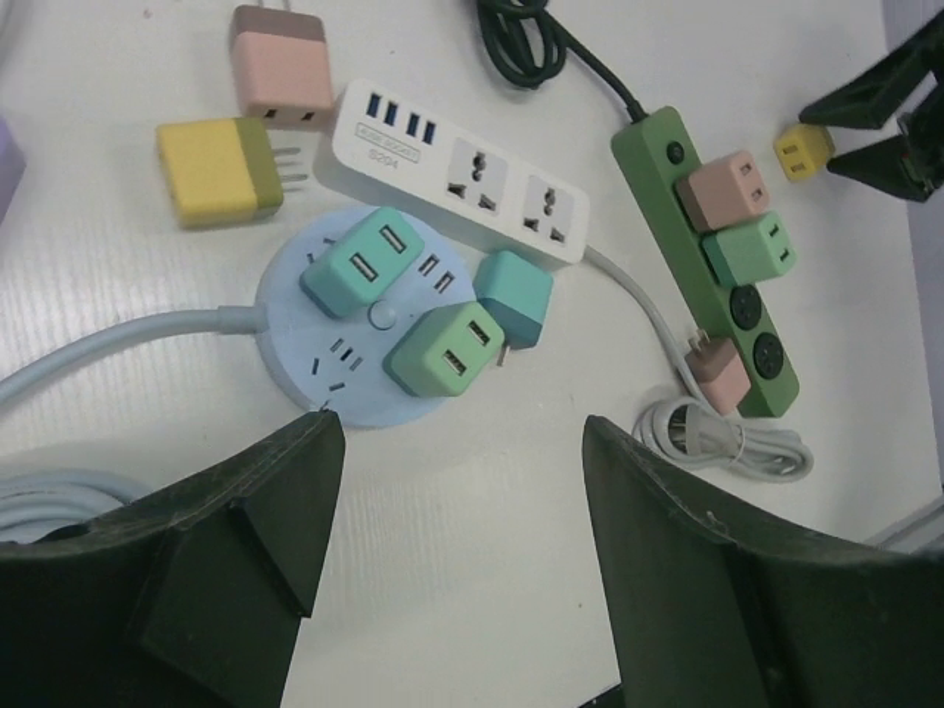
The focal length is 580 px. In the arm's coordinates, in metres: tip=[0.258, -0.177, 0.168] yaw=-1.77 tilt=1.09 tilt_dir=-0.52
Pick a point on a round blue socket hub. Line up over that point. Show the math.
Round blue socket hub: pixel (326, 362)
Going straight down, the gripper lands at: (305, 418)
Offset right in the image ≈ 0.002 m
Offset up in the image ≈ 0.026 m
Image right, in the arm's axes = (cos(yaw), sin(yaw)) = (cos(-1.77), sin(-1.77)) = (-0.198, -0.980)
Image up, in the arm's axes = (-sin(yaw), cos(yaw)) = (0.980, -0.198)
Move = offset right × image right + offset up × image up = 0.002 × (-0.198, -0.980) + 0.026 × (0.980, -0.198) = (0.025, -0.007) m
New position = tip + move = (0.258, -0.177) + (0.025, -0.007) = (0.283, -0.184) m
Distance to move = √(0.025² + (-0.007)²) = 0.026 m
Lined up to begin with (within 0.02 m)? 0.026 ≥ 0.02, so no
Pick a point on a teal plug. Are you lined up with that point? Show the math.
Teal plug: pixel (356, 272)
Going straight down, the gripper lands at: (305, 418)
Offset right in the image ≈ -0.001 m
Offset up in the image ≈ 0.058 m
Image right, in the arm's axes = (cos(yaw), sin(yaw)) = (cos(-1.77), sin(-1.77)) = (-0.198, -0.980)
Image up, in the arm's axes = (-sin(yaw), cos(yaw)) = (0.980, -0.198)
Move = offset right × image right + offset up × image up = -0.001 × (-0.198, -0.980) + 0.058 × (0.980, -0.198) = (0.057, -0.011) m
New position = tip + move = (0.258, -0.177) + (0.057, -0.011) = (0.315, -0.188) m
Distance to move = √(0.057² + (-0.011)²) = 0.058 m
Lined up (within 0.02 m)? 0.058 ≥ 0.02, so no
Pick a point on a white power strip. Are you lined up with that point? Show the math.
White power strip: pixel (388, 139)
Going straight down, the gripper lands at: (305, 418)
Offset right in the image ≈ 0.026 m
Offset up in the image ≈ 0.138 m
Image right, in the arm's axes = (cos(yaw), sin(yaw)) = (cos(-1.77), sin(-1.77)) = (-0.198, -0.980)
Image up, in the arm's axes = (-sin(yaw), cos(yaw)) = (0.980, -0.198)
Move = offset right × image right + offset up × image up = 0.026 × (-0.198, -0.980) + 0.138 × (0.980, -0.198) = (0.130, -0.053) m
New position = tip + move = (0.258, -0.177) + (0.130, -0.053) = (0.388, -0.230) m
Distance to move = √(0.130² + (-0.053)²) = 0.140 m
Lined up (within 0.02 m)? 0.140 ≥ 0.02, so no
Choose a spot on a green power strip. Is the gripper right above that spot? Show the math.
Green power strip: pixel (654, 151)
Going straight down, the gripper lands at: (305, 418)
Offset right in the image ≈ 0.215 m
Offset up in the image ≈ 0.181 m
Image right, in the arm's axes = (cos(yaw), sin(yaw)) = (cos(-1.77), sin(-1.77)) = (-0.198, -0.980)
Image up, in the arm's axes = (-sin(yaw), cos(yaw)) = (0.980, -0.198)
Move = offset right × image right + offset up × image up = 0.215 × (-0.198, -0.980) + 0.181 × (0.980, -0.198) = (0.135, -0.247) m
New position = tip + move = (0.258, -0.177) + (0.135, -0.247) = (0.393, -0.424) m
Distance to move = √(0.135² + (-0.247)²) = 0.281 m
Lined up (within 0.02 m)? 0.281 ≥ 0.02, so no
